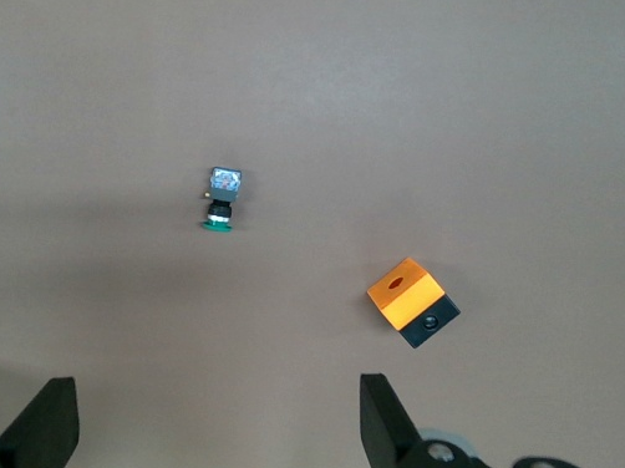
Input: In 3D, how far are the fingertips from the button located at (220, 198)? Roughly is fine.
Output: 17 inches
